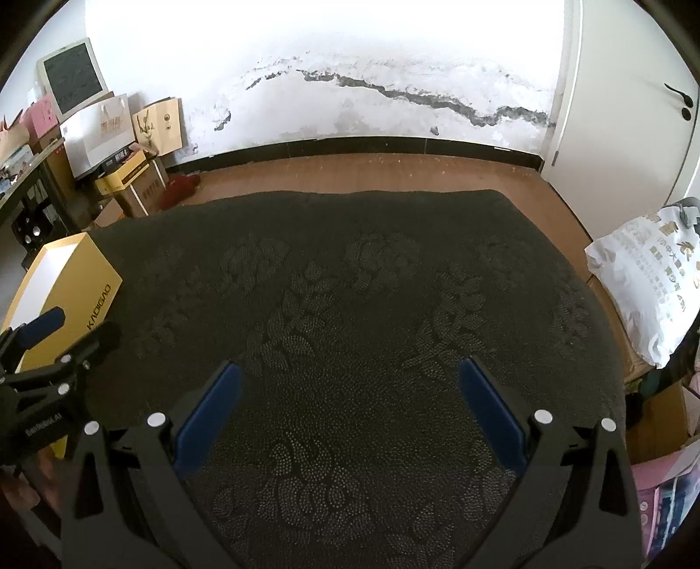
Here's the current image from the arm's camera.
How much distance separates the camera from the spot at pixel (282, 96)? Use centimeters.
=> 114.9 centimeters
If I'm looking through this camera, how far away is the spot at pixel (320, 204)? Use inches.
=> 14.9 inches
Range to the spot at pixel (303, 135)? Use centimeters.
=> 134.4 centimeters
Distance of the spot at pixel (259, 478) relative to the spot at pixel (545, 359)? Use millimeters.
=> 292 millimeters
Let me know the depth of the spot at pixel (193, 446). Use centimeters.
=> 6.2 centimeters
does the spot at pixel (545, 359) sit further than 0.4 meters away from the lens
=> nope
